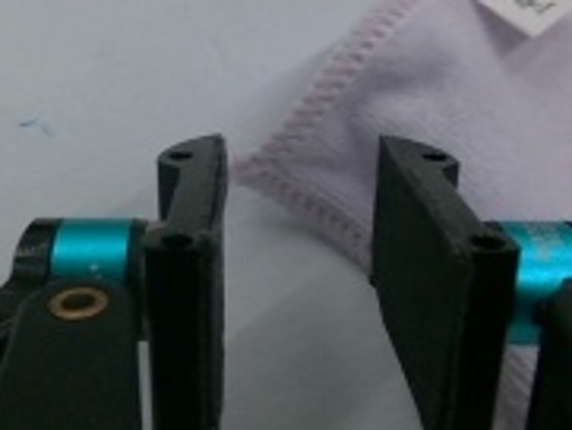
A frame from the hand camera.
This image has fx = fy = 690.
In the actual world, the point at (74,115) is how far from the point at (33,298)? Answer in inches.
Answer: They're about 3 inches apart.
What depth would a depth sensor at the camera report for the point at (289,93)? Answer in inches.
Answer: Estimated at 6 inches.
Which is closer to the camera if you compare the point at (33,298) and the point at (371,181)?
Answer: Looks like the point at (33,298).
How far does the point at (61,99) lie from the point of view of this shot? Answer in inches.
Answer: Looks like 5 inches.
